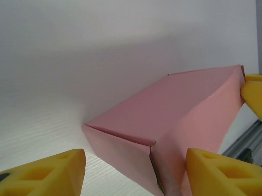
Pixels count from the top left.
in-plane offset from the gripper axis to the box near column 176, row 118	right 2.8 centimeters, up 1.4 centimeters
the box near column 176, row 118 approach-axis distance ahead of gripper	2.0 centimeters
